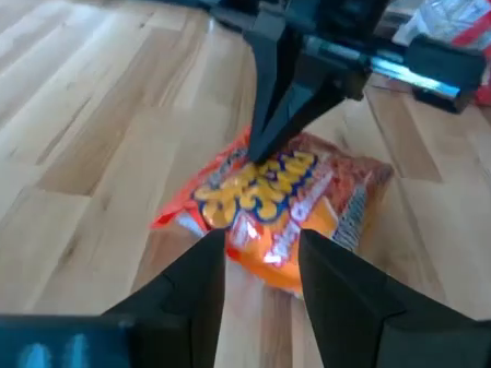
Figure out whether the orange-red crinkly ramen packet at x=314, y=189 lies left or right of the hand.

Right.

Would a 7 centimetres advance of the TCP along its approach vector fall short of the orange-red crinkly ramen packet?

Yes.

